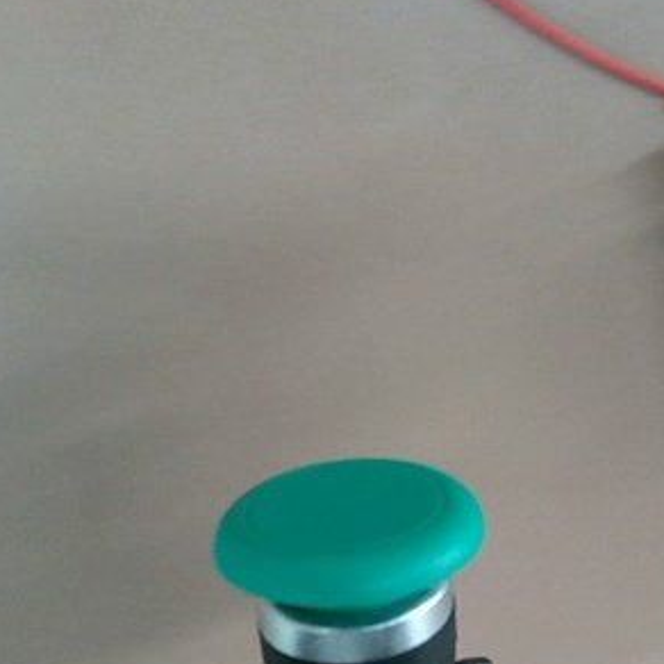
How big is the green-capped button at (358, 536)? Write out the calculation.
True span ≈ 3.6 cm
Opposite edges: (217, 536), (485, 536)
Span in pixels = 485 - 217 = 268 px
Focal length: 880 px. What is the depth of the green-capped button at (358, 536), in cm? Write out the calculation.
Depth = focal length * true span / span in pixels = 880 * 3.6 / 268 = 11.8 cm
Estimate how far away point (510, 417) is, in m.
0.312
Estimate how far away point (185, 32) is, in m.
0.253
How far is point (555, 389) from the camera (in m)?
0.309
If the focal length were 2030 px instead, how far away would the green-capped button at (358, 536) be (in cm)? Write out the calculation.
Depth = focal length * true span / span in pixels = 2030 * 3.6 / 268 = 27.3 cm
